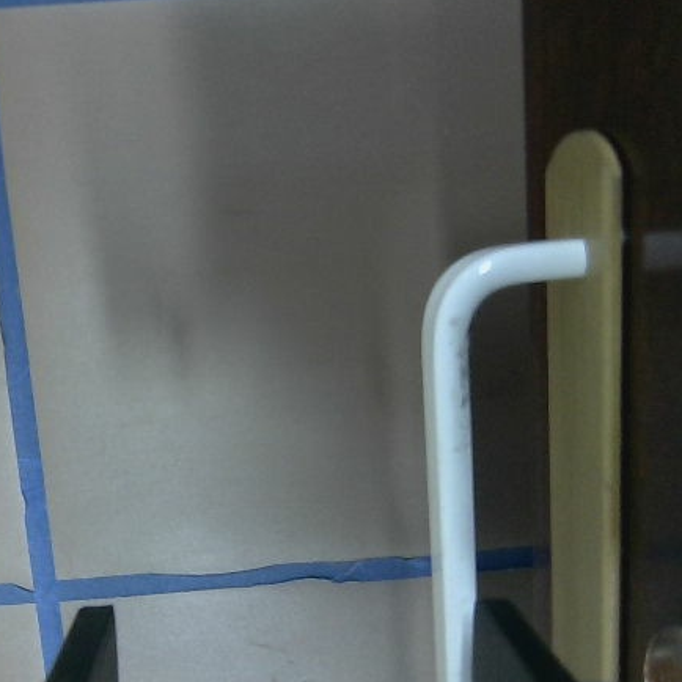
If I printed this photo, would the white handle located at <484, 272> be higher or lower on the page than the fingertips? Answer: The white handle located at <484, 272> is higher in the photo.
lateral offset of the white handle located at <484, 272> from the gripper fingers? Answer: 3.7 centimetres right, roughly.
